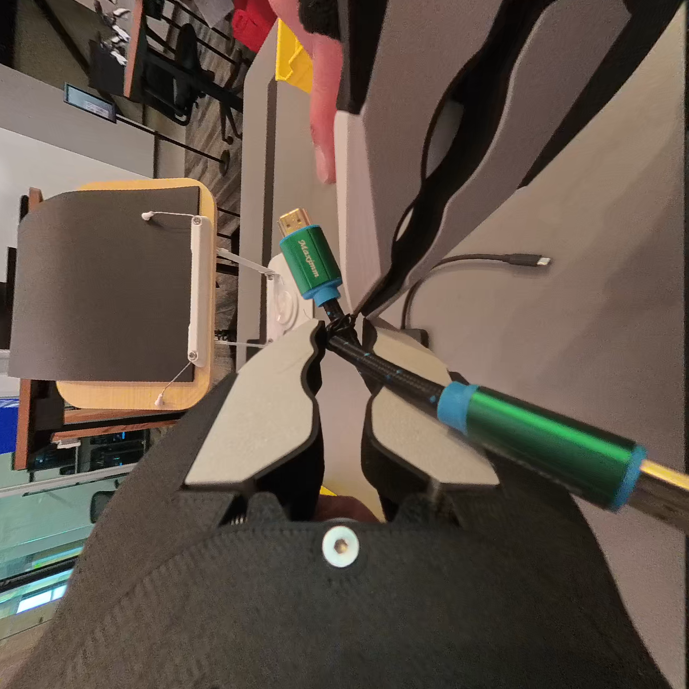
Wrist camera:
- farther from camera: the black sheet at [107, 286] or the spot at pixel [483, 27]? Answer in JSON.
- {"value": "black sheet at [107, 286]"}
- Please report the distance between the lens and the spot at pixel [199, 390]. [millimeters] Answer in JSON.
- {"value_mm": 415}
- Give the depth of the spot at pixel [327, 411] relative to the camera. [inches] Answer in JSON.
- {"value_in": 18.0}
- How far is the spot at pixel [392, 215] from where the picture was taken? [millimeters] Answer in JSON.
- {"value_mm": 85}
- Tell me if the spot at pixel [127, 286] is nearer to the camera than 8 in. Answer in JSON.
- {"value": false}
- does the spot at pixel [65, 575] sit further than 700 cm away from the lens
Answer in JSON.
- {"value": false}
